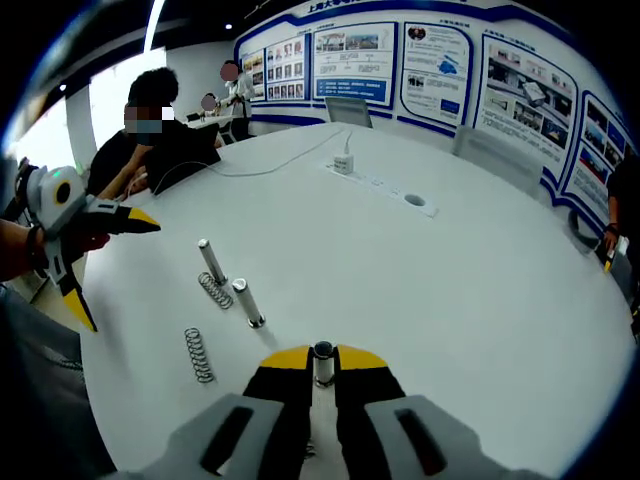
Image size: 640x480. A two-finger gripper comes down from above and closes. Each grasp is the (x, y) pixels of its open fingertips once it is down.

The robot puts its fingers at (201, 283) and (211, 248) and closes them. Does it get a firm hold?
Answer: Yes

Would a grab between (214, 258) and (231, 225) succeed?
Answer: No

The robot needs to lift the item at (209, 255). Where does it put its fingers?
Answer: [[198, 284], [224, 246]]

